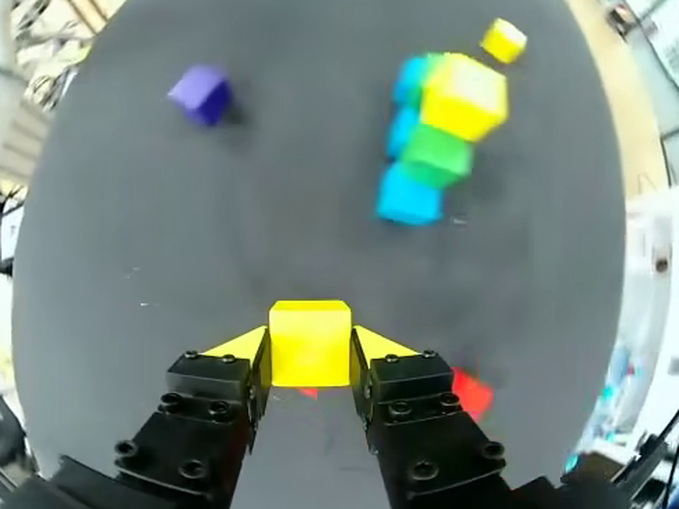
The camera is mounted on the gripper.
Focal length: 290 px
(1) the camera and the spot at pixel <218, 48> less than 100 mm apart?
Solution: nope
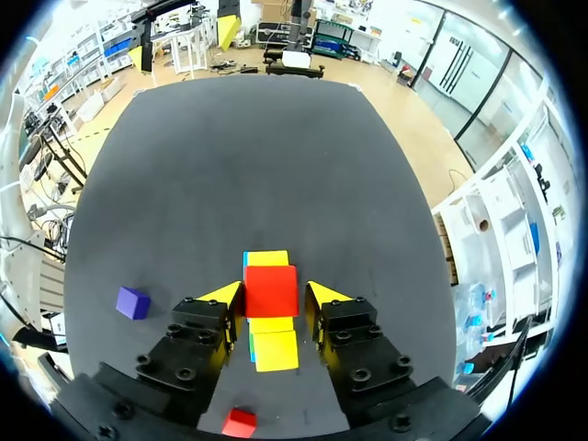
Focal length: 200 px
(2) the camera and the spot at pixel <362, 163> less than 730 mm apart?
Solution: yep
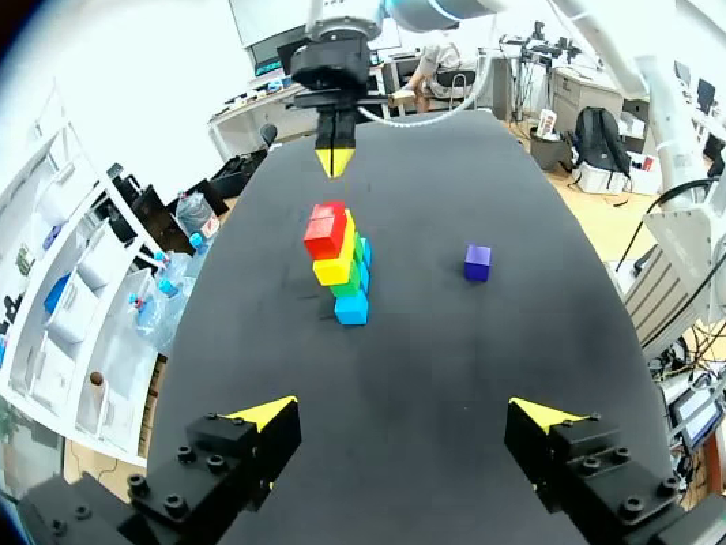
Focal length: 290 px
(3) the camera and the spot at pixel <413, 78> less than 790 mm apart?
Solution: nope
